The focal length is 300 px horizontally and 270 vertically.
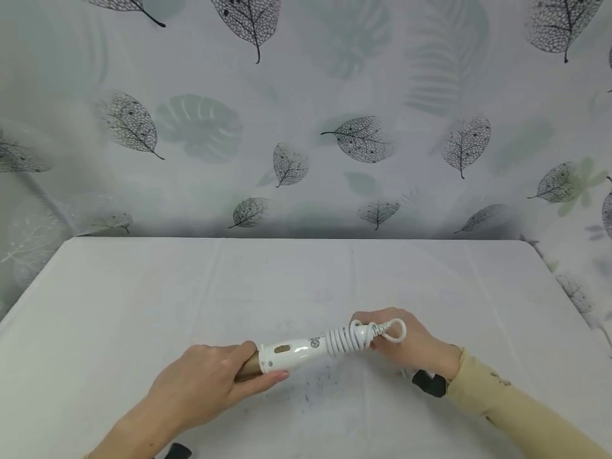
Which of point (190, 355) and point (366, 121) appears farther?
point (366, 121)

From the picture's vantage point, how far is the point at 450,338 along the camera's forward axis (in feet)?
1.608

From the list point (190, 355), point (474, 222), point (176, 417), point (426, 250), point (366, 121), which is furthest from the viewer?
point (474, 222)

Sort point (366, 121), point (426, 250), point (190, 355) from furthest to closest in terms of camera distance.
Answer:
point (426, 250)
point (366, 121)
point (190, 355)

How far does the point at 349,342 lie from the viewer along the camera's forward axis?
34.6cm

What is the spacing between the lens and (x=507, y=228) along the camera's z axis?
0.706 metres

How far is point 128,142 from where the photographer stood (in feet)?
1.838

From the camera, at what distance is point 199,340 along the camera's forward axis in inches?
20.17

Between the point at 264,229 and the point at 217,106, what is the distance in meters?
0.324

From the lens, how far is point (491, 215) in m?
0.696

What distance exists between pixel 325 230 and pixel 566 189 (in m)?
0.524

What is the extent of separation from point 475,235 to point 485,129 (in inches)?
13.94

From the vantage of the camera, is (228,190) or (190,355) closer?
(190,355)

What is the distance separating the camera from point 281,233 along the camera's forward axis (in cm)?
75.1

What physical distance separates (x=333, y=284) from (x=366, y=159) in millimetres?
278

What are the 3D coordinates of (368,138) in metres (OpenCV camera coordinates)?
(0.115, -0.183, 0.539)

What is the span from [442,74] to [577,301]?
531 mm

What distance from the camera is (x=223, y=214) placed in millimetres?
716

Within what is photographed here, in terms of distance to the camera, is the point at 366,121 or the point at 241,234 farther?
the point at 241,234

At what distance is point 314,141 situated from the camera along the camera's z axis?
55.4 centimetres

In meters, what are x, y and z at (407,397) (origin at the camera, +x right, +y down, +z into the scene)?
(0.154, 0.282, 0.441)

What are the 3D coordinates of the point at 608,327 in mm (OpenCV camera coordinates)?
(526, 191, 466)

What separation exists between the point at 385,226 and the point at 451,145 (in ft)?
0.882
